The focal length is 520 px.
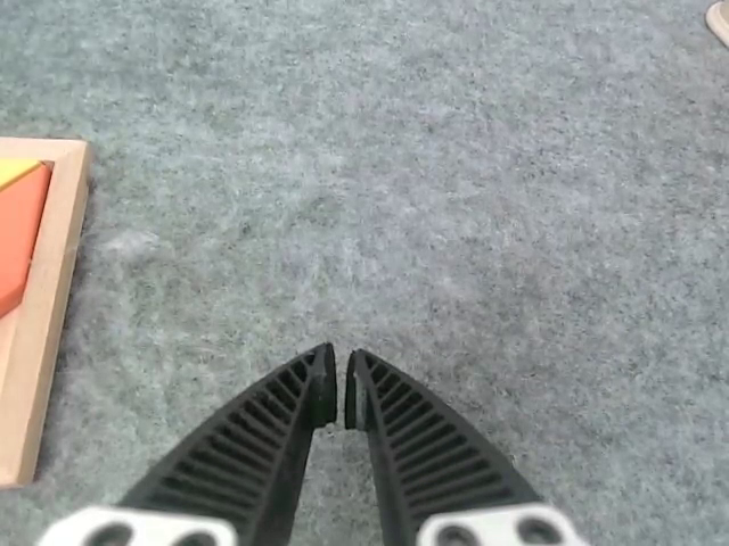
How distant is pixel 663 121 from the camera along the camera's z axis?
24.1 cm

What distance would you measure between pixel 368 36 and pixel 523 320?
0.148 metres

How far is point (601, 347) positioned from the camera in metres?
0.190

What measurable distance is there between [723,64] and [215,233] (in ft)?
0.874

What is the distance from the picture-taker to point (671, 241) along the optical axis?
0.698 ft

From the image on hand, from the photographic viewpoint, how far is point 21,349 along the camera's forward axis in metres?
0.158

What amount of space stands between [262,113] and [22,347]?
0.123 metres

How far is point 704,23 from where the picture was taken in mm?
276

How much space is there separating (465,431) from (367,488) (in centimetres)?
7.5

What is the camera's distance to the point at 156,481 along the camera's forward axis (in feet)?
0.283

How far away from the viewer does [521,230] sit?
0.207m

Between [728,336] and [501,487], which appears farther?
[728,336]

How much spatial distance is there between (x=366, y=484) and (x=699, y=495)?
112mm

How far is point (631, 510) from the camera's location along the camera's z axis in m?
0.167

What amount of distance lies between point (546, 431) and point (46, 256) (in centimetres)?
17.7

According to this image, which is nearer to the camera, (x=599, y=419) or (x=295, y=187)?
(x=599, y=419)

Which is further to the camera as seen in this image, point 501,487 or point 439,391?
point 439,391

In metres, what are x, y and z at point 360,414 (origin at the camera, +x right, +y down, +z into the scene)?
(0.000, 0.033, 0.115)

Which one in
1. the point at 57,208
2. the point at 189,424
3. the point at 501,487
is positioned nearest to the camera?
the point at 501,487

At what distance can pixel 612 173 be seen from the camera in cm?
22.5

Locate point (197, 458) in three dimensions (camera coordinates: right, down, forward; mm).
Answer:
(-29, 34, 92)

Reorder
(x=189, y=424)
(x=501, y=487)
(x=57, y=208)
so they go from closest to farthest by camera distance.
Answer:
(x=501, y=487) < (x=189, y=424) < (x=57, y=208)

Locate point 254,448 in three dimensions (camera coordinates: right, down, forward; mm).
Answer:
(-19, 34, 96)
